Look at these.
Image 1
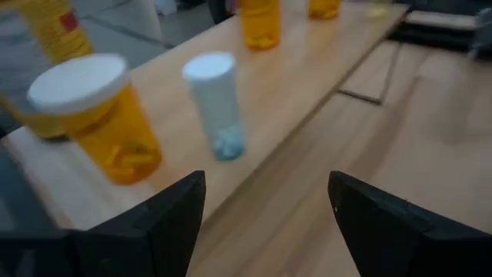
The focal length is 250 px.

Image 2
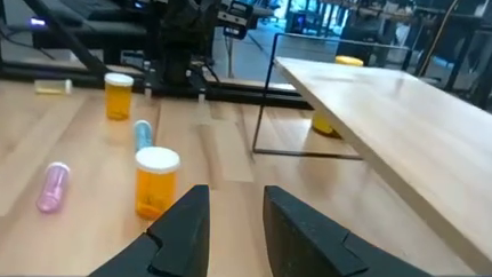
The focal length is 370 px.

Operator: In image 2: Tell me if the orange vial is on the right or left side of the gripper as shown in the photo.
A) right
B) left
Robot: B) left
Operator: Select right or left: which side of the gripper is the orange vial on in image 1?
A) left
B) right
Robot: A) left
